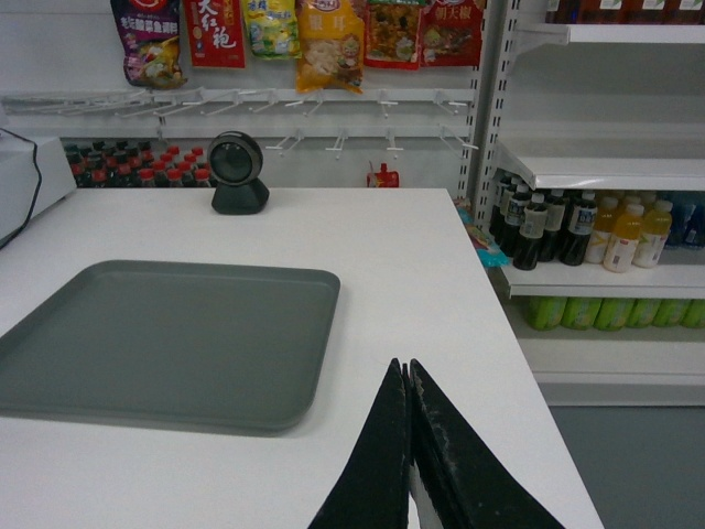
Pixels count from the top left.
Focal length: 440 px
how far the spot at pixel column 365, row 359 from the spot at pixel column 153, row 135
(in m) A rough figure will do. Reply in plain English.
Around 1.10 metres, point to point.

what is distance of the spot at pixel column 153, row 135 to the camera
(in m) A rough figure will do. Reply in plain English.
Close to 1.25 metres.

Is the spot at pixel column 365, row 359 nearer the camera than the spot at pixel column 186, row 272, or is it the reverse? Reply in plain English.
The nearer one is the spot at pixel column 365, row 359.

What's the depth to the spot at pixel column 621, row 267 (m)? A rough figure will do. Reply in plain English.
Its depth is about 1.13 metres.

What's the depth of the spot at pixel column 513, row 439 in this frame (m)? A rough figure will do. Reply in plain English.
Around 0.38 metres.

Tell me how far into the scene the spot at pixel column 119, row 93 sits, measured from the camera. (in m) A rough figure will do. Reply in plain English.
1.18 metres or so.

